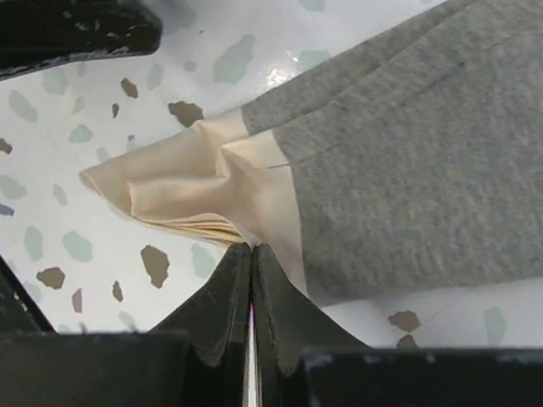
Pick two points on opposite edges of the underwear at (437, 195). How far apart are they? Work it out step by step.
Physical span ~ 8.9 cm
Edges: (364, 43), (480, 283)
Span in pixels = sqrt((480 - 364)**2 + (283 - 43)**2) = 267 px
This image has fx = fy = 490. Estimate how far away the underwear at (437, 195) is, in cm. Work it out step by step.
Distance = focal length * physical span / span in pixels = 490 * 8.9 / 267 = 16.3 cm
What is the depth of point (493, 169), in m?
0.155
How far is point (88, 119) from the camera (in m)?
0.224
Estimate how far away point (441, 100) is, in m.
0.158
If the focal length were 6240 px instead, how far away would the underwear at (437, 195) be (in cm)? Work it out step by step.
Distance = focal length * physical span / span in pixels = 6240 * 8.9 / 267 = 208.0 cm
